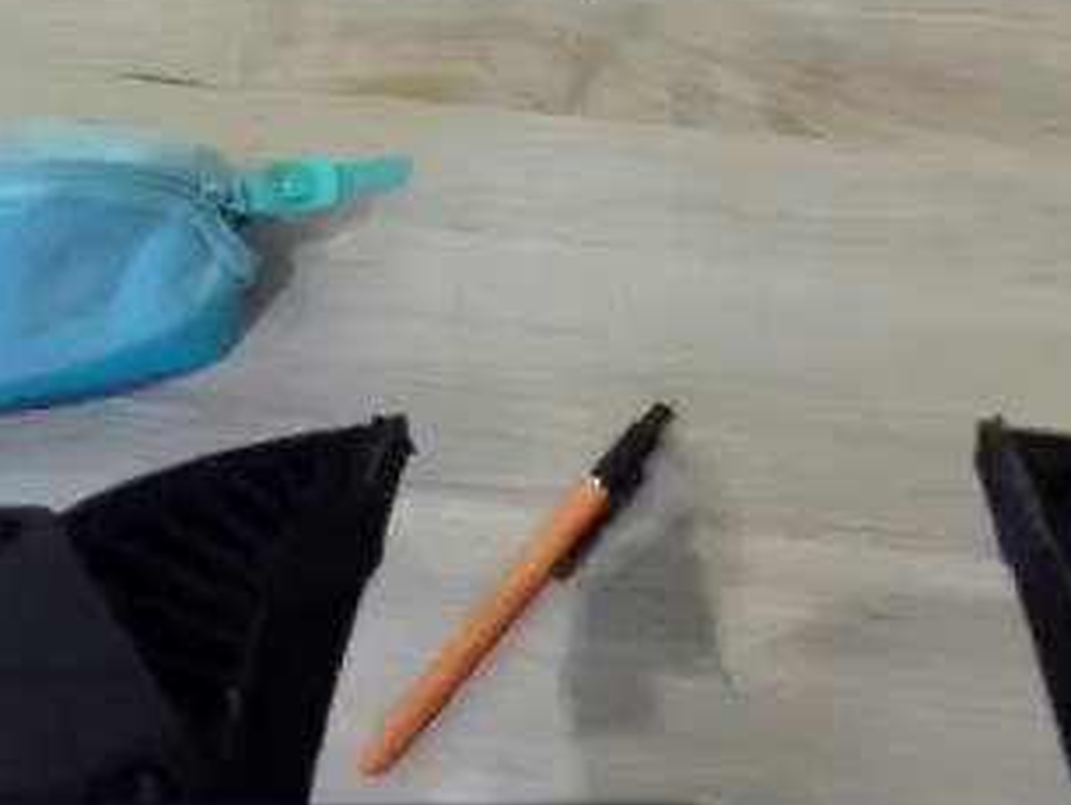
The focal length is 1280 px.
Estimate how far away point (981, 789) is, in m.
0.39
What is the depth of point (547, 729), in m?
0.40
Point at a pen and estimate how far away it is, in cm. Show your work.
Position in the image: (614, 477)
Edges: (357, 767), (671, 409)
Apparent size = sqrt((671 - 357)**2 + (767 - 409)**2) = 476 px
True size ~ 14.8 cm
Depth = focal length * true size / apparent size = 1280 * 14.8 / 476 = 39.8 cm
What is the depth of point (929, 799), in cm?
38.8
